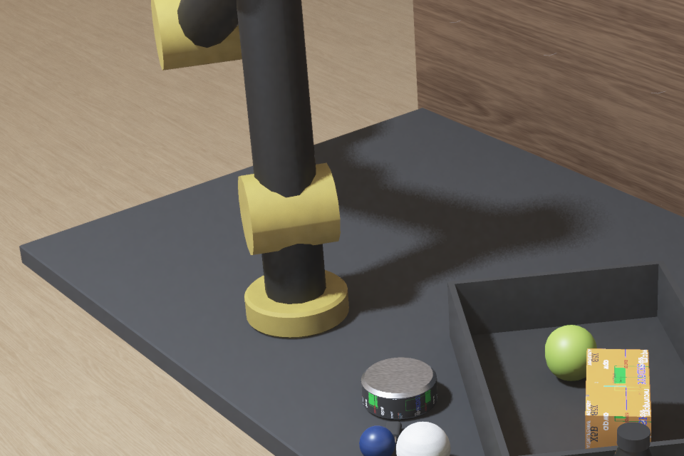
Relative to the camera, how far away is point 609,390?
1.64 metres

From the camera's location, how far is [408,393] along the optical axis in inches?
68.86

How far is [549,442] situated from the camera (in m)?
1.70

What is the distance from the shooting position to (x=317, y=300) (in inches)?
76.91

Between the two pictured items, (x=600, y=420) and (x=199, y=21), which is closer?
(x=600, y=420)

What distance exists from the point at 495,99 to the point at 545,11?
202 mm

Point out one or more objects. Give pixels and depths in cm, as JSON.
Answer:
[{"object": "can", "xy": [399, 388], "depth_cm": 175.7}, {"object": "box", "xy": [615, 393], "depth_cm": 163.2}]

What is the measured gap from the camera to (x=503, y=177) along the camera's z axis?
2327mm

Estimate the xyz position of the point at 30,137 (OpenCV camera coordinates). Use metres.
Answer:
(-0.869, -0.251, 4.440)

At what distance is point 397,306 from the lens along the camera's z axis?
2.00 metres

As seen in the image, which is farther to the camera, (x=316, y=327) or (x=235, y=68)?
(x=235, y=68)

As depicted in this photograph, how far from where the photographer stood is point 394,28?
5.08 metres

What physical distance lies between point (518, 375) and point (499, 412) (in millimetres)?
82

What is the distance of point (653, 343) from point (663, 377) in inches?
3.09

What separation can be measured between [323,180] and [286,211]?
60 mm

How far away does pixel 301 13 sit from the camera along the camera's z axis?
1825 millimetres

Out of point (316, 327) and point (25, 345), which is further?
point (25, 345)

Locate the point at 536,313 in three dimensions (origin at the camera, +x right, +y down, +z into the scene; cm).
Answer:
(23.3, 10.2, 191.0)
